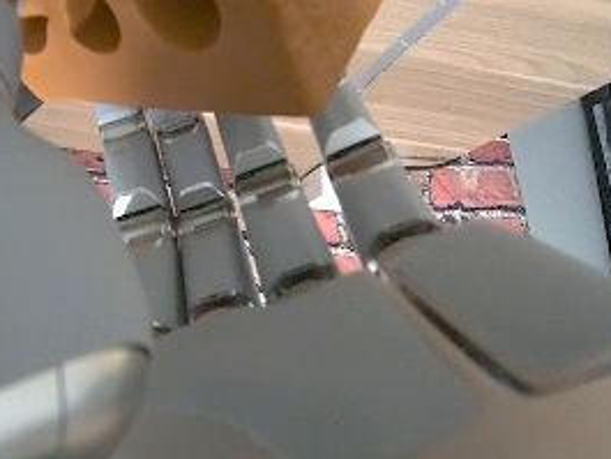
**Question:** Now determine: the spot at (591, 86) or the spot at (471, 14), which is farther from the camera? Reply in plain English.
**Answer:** The more distant is the spot at (591, 86).

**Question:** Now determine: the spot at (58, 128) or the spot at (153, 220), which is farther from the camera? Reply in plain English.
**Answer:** The more distant is the spot at (58, 128).

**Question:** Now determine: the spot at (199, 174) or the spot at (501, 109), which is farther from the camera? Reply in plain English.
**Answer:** The more distant is the spot at (501, 109).

